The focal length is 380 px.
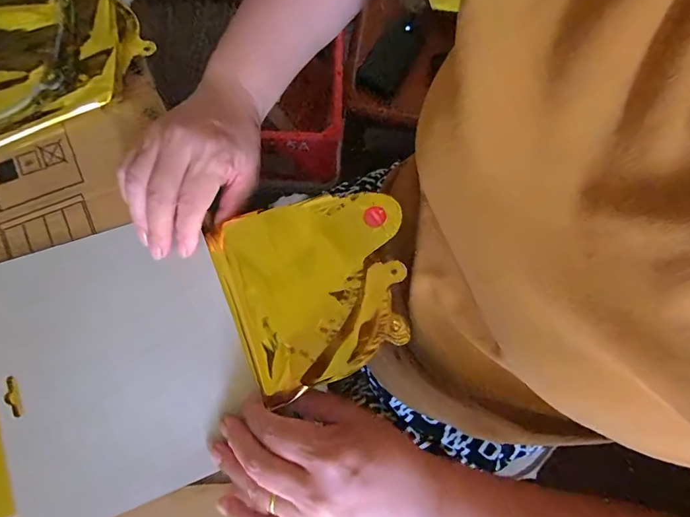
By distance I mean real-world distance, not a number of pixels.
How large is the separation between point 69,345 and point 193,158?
6.48 inches

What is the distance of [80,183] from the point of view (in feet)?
0.985

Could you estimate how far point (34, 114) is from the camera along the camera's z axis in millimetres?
303

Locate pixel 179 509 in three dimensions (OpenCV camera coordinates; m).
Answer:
(-0.109, 0.165, 0.235)

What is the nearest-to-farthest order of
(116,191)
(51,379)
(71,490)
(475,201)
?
(475,201)
(71,490)
(51,379)
(116,191)

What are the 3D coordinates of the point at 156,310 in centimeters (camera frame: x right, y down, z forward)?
(-14.9, 4.1, 29.1)

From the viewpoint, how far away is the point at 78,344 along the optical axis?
26.8cm

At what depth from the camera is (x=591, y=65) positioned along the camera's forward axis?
6.60 inches

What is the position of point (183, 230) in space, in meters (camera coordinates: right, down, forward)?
(-0.116, -0.020, 0.271)

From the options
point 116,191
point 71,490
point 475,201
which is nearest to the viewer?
point 475,201

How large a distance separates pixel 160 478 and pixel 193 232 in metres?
0.172

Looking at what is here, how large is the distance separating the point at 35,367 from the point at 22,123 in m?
0.195

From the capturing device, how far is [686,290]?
14.6 centimetres

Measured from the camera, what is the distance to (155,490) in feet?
0.784

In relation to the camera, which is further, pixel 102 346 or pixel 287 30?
pixel 287 30

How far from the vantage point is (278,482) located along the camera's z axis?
0.674 ft

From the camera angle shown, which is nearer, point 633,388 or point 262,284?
point 633,388

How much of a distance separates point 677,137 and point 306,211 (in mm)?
194

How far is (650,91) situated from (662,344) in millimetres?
94

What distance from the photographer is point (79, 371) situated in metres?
0.263

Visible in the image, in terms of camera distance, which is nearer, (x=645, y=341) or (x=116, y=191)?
(x=645, y=341)

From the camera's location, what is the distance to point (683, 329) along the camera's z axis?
0.485 feet

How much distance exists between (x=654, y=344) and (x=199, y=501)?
26.3cm
